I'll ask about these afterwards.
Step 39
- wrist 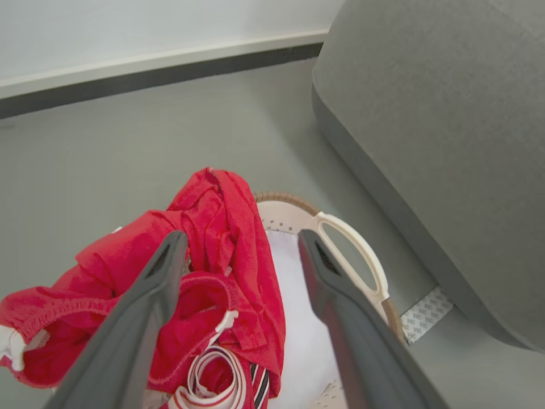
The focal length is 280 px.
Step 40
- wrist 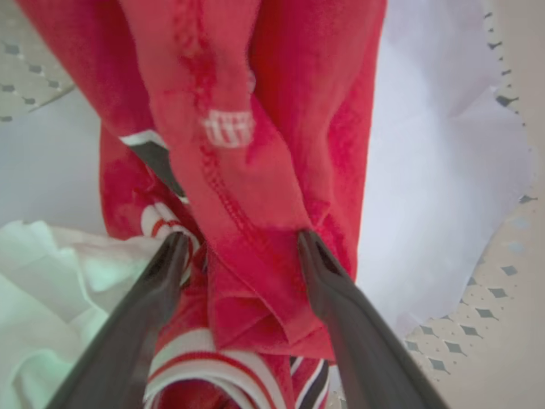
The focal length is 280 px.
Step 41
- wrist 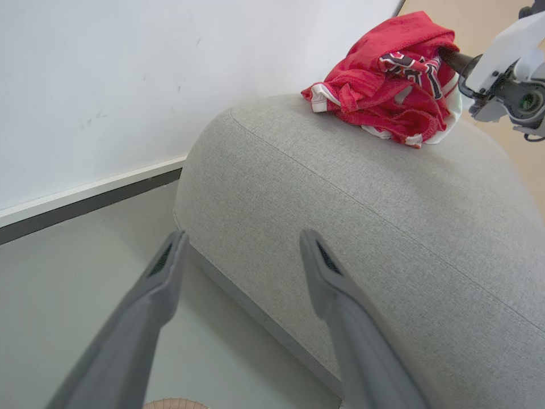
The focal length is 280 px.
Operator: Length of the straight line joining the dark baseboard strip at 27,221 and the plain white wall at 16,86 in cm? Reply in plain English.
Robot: distance from the dark baseboard strip at 27,221 to the plain white wall at 16,86 is roughly 24.4 cm
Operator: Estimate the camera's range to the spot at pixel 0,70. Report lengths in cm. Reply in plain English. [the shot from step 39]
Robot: The spot at pixel 0,70 is at a depth of 38.9 cm.
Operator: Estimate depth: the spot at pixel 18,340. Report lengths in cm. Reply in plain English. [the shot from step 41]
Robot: The estimated depth of the spot at pixel 18,340 from the camera is 33.5 cm.
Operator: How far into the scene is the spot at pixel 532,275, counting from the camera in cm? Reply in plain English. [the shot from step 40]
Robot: The photo places the spot at pixel 532,275 at a depth of 13.8 cm.
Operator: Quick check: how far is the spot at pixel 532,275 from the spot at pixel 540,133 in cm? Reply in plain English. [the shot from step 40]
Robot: The spot at pixel 532,275 and the spot at pixel 540,133 sit about 6.5 cm from each other.
